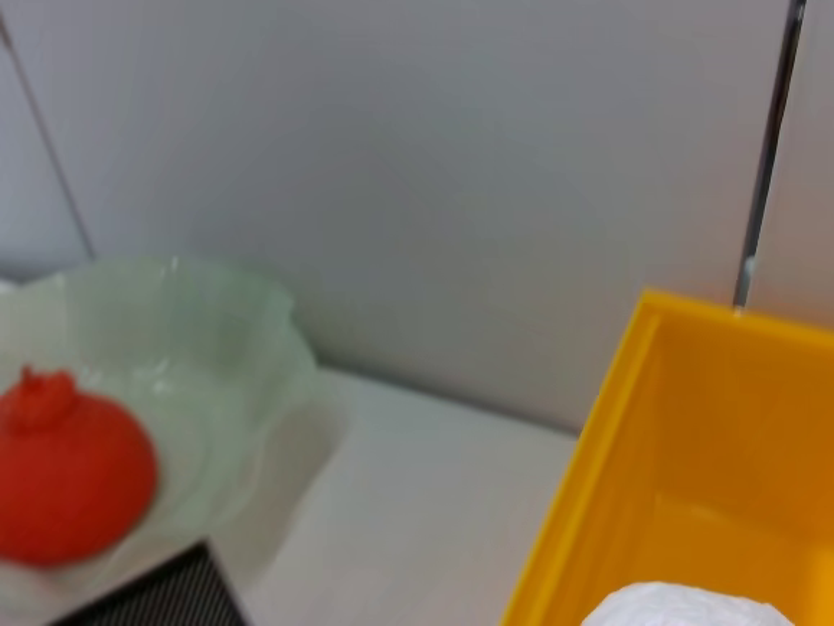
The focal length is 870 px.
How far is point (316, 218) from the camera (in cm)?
46.5
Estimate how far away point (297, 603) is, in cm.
39.5
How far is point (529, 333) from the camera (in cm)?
44.9
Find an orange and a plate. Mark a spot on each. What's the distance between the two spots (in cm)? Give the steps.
Orange: at (65, 468), depth ≈ 39.5 cm
Plate: at (215, 351), depth ≈ 49.7 cm
Gap across the image ≈ 5.7 cm
Depth gap = 49.7 − 39.5 = 10.2 cm
Total distance = √(gap across the image² + depth gap²) = √(5.7² + 10.2²) = 11.7 cm
